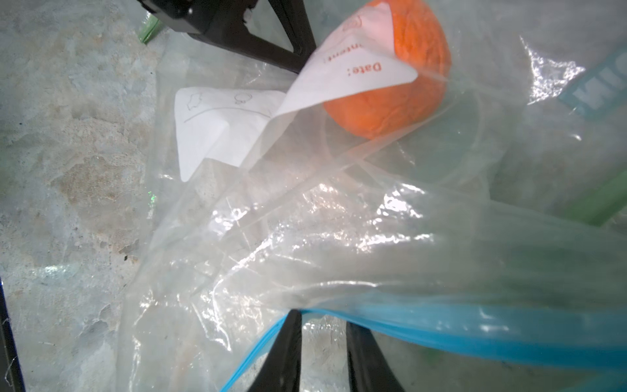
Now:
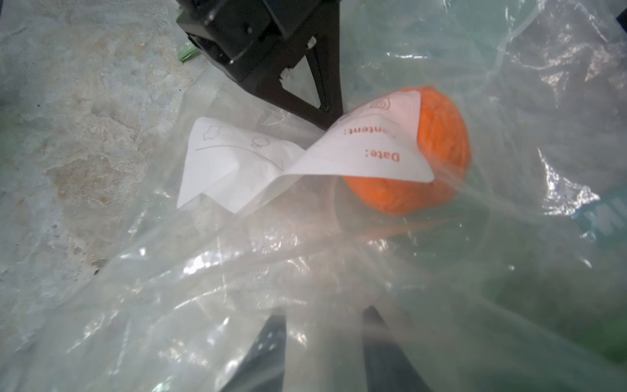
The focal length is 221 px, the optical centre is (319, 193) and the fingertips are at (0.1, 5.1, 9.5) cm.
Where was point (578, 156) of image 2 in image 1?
[562, 38]
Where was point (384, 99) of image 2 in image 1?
[355, 18]
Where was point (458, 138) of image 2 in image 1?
[435, 37]
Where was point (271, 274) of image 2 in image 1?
[283, 222]
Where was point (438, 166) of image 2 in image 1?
[419, 66]
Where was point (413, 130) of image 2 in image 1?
[389, 41]
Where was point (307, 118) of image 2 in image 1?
[283, 65]
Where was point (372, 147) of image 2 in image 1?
[352, 65]
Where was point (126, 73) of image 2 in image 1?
[93, 70]
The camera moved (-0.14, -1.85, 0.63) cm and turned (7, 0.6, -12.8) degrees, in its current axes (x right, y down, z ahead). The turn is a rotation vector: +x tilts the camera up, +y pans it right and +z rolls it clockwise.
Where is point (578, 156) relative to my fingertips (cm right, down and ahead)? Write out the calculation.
Match in image 1: (562, 38)
Lens distortion: small, but non-square pixels can throw off triangulation
Depth by eye ≈ 15.8 cm
Right of the camera ≈ 18.7 cm
Down from the camera ≈ -2.4 cm
Offset = (right, down, depth) - fingertips = (18.7, -2.4, 15.8) - (0.1, 5.1, 9.5) = (18.6, -7.5, 6.3) cm
Between the fingers? no
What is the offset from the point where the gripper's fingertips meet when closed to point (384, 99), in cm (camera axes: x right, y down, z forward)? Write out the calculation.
Match in image 1: (355, 18)
Lens distortion: small, but non-square pixels can throw off triangulation
Depth by eye ≈ 10.7 cm
Right of the camera ≈ 3.2 cm
Down from the camera ≈ -4.2 cm
Offset = (right, down, depth) - fingertips = (3.2, -4.2, 10.7) - (0.1, 5.1, 9.5) = (3.1, -9.3, 1.2) cm
Between the fingers? no
